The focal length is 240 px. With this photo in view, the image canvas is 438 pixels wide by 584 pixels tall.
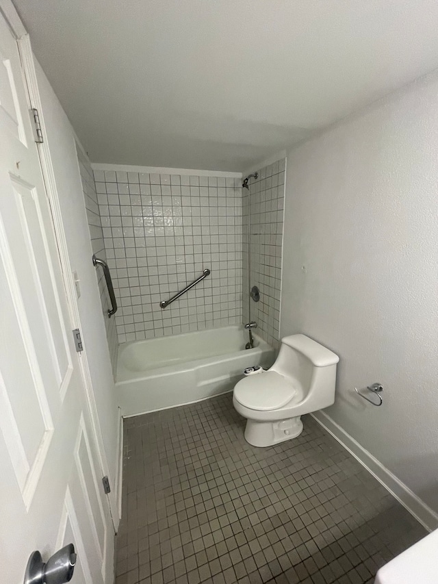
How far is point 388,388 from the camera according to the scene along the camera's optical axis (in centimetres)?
129

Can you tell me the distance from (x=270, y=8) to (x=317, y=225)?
3.76ft

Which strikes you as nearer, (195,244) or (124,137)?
(124,137)

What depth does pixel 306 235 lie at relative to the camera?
1.74m

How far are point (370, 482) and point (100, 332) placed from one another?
1.79m

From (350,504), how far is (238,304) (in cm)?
197

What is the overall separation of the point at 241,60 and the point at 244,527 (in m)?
2.00

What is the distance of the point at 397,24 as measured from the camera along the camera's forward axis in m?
0.75

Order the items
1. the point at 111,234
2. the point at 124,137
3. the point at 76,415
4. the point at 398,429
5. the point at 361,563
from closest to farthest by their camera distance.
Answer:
the point at 76,415
the point at 361,563
the point at 398,429
the point at 124,137
the point at 111,234

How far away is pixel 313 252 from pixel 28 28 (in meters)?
1.64

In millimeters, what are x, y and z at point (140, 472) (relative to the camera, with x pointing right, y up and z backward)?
(-479, -1101, -1492)

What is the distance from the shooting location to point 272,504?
50.8 inches

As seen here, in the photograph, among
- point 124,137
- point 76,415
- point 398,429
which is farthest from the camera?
point 124,137

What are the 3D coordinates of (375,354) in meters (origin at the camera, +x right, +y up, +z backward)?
(0.86, -0.34, -1.34)

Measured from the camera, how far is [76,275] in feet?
3.43

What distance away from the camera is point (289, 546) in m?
1.12

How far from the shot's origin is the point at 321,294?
168 centimetres

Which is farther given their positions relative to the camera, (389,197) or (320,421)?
(320,421)

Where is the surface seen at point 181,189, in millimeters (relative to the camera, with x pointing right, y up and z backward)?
(-367, 1003, -2398)

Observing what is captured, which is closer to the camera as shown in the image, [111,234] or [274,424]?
[274,424]

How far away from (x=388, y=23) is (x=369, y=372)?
1462 mm

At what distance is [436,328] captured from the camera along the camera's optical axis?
106cm

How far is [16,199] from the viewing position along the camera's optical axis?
56 cm
